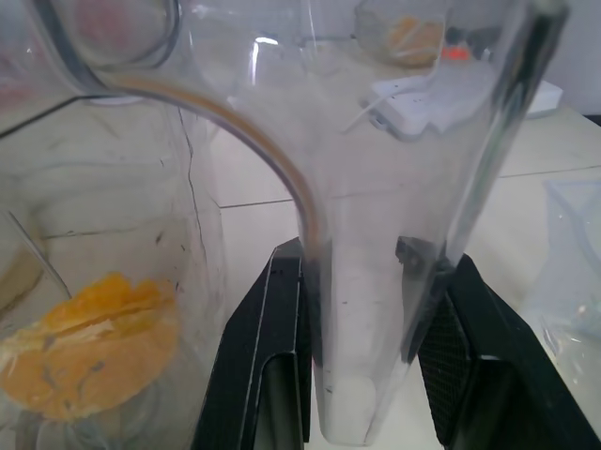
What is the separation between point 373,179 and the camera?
97 millimetres

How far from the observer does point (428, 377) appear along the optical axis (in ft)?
0.241

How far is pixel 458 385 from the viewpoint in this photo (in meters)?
0.061

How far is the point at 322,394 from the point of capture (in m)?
0.085

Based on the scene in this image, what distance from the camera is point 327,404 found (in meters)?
0.086

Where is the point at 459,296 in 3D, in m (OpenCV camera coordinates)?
(0.029, 0.013, 0.066)

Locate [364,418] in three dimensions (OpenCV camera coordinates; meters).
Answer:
(0.016, 0.047, 0.088)

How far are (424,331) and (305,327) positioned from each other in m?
0.024

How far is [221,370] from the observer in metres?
0.058

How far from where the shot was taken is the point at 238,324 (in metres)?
0.063

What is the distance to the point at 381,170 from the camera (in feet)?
0.351

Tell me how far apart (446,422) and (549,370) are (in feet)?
0.065

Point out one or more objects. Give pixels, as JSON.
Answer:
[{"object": "handle", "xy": [375, 281]}]

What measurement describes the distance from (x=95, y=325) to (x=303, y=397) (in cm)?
8.4

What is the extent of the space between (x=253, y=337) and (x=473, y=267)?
0.045 metres
